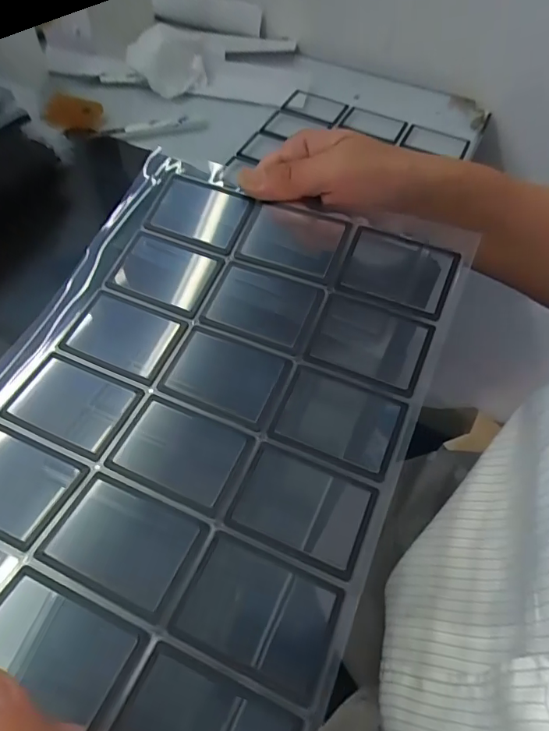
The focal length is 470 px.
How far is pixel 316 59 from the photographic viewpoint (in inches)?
21.92

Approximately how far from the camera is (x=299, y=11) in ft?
1.71

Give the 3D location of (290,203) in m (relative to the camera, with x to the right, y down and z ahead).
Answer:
(0.010, -0.100, 0.285)

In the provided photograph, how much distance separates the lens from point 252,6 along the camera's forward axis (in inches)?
22.29

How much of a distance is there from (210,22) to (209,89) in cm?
17.3

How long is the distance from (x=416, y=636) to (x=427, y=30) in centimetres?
51.3

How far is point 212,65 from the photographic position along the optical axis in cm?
51.4

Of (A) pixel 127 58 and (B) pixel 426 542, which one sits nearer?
(B) pixel 426 542

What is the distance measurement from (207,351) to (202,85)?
0.39 m

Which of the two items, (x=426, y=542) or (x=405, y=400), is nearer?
(x=405, y=400)

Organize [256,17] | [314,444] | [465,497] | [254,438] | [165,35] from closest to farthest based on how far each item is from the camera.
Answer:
[254,438]
[465,497]
[314,444]
[165,35]
[256,17]

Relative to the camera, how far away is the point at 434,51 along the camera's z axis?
46.5 cm

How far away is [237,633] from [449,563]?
122 mm

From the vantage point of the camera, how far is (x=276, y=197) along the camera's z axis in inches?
11.23

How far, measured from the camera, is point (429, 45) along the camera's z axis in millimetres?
469

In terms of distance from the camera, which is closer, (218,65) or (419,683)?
(419,683)

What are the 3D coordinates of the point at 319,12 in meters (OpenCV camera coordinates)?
(0.049, -0.382, 0.504)

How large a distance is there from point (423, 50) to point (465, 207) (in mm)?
293

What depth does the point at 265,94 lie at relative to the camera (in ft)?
1.74

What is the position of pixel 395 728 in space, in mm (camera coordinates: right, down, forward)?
(59, 175, 225)

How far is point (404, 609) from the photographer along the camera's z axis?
0.27 meters

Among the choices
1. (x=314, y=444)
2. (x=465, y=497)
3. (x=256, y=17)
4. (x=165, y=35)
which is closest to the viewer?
(x=465, y=497)

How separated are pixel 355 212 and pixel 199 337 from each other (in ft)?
0.41
